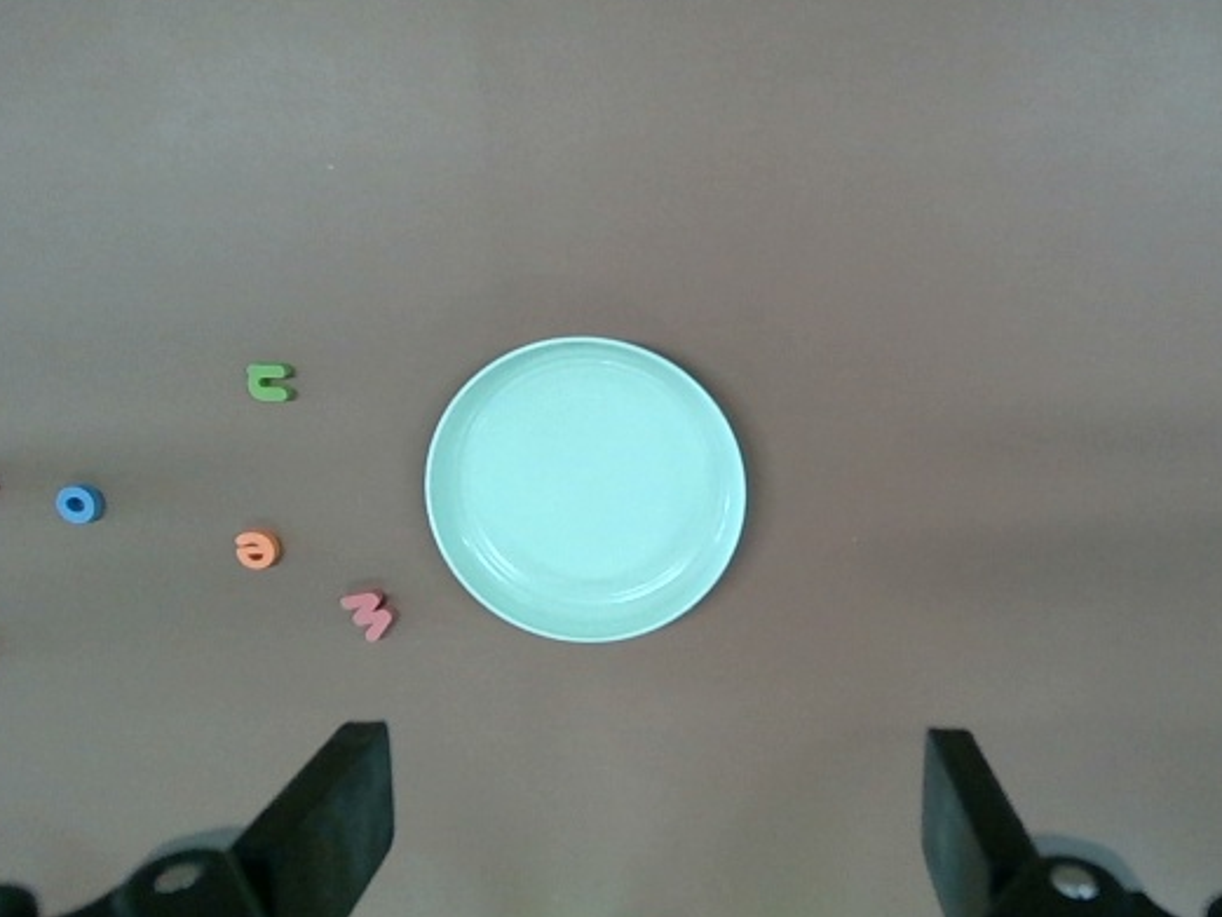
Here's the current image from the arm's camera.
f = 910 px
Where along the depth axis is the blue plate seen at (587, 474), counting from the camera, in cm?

Somewhere near 58.4 cm.

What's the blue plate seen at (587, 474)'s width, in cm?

19.9 cm or so.

